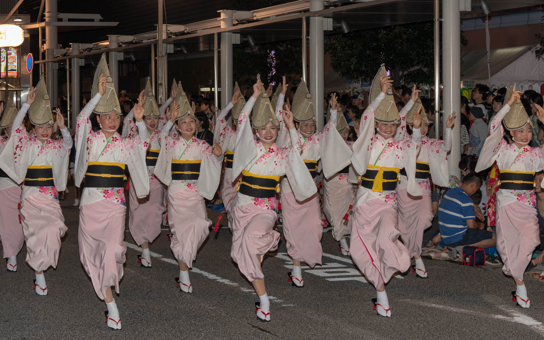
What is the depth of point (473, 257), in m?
7.58
